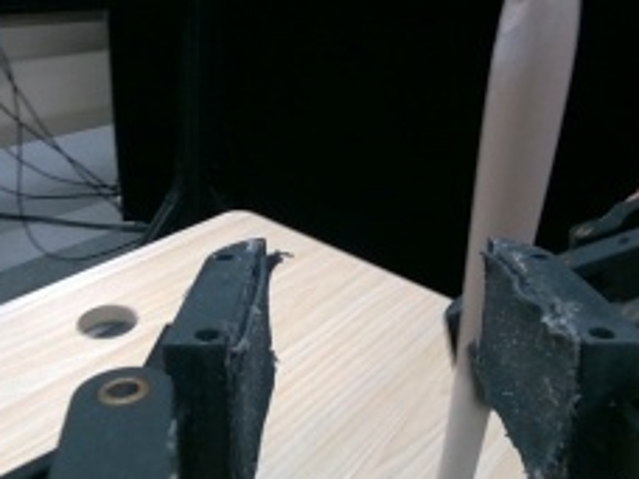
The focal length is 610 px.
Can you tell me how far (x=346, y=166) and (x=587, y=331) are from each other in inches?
50.43

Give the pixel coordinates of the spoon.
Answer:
(519, 105)

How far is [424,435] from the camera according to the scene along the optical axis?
0.444 meters

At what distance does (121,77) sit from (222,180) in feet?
1.159

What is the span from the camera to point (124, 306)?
54.9cm

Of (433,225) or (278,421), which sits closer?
(278,421)

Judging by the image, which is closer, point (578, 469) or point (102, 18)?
point (578, 469)

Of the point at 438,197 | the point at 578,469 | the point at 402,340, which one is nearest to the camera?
the point at 578,469

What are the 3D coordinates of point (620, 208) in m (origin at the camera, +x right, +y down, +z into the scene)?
(0.113, -0.011, 0.225)

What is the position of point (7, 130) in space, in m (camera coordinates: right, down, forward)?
(-0.812, -0.284, 1.590)

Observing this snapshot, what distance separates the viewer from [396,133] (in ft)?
4.063

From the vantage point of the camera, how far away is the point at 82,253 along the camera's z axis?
1.757 meters

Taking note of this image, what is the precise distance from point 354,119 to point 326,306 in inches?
30.72

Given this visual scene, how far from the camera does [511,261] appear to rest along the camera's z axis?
100 millimetres

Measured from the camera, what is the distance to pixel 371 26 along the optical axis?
1191mm

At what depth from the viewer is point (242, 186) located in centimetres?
157.3

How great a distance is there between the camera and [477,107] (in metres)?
1.114
